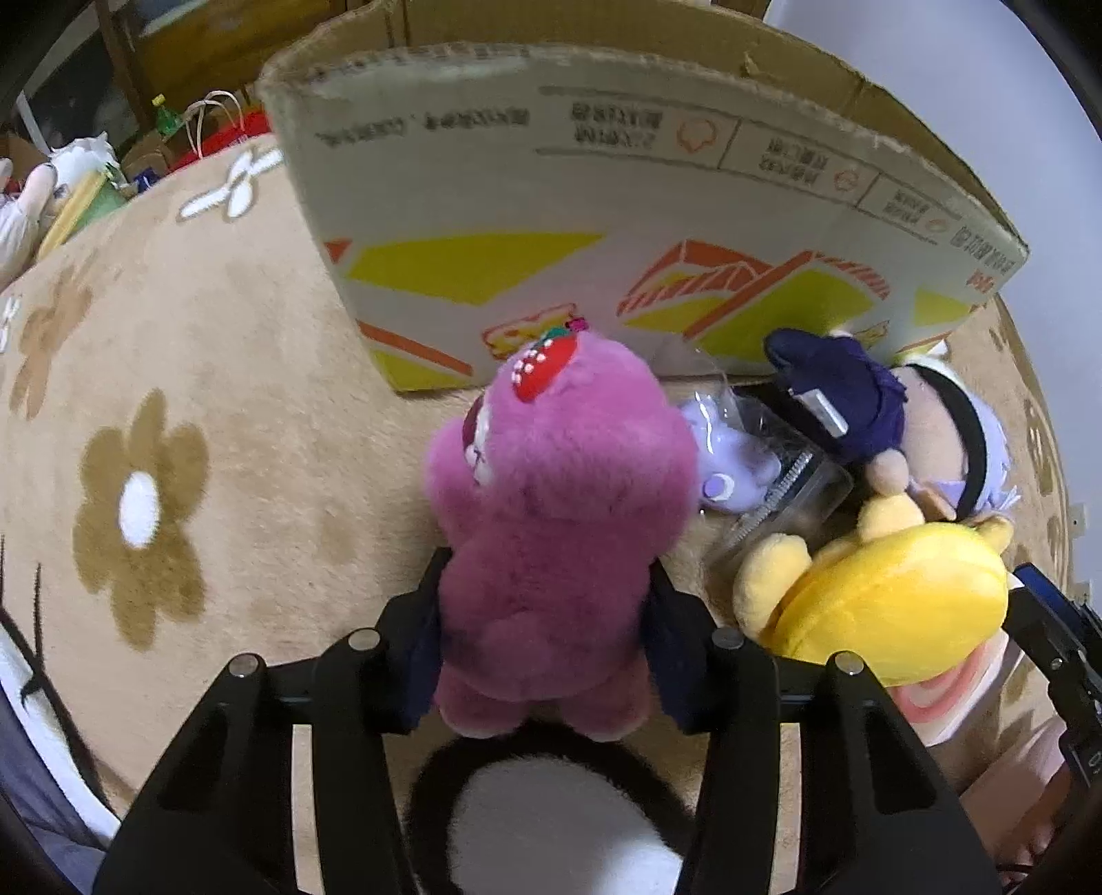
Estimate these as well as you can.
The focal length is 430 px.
Before I do anything, I need to know how wide the pink plush bear is. (in centimeters) Reply in plain English.
Somewhere near 5.8cm.
From the camera, how far is the cardboard box near 675,175? (in centimeters) Reply in plain English.
The cardboard box near 675,175 sits about 6.6cm away.
